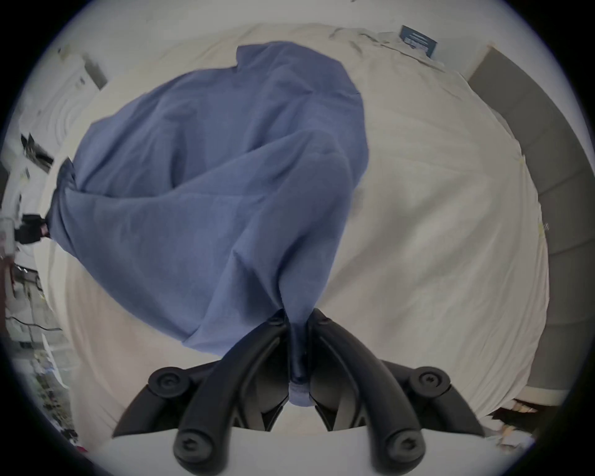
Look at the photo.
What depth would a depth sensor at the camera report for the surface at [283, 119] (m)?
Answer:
About 0.145 m
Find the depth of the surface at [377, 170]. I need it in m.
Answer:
About 0.146 m
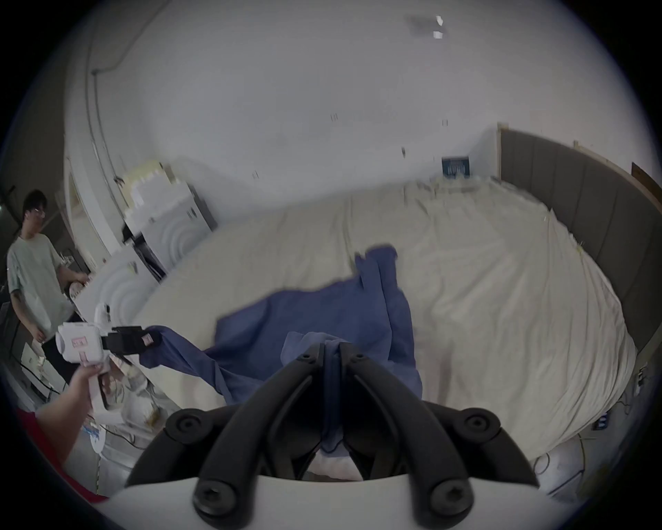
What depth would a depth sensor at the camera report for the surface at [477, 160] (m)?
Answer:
About 0.836 m
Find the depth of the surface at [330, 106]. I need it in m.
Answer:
About 0.862 m
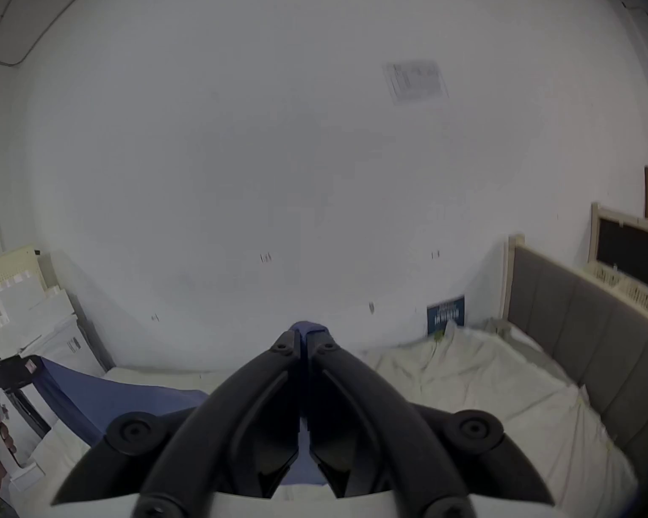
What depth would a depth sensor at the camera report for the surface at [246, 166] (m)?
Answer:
About 0.730 m
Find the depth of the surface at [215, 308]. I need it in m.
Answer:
About 0.894 m
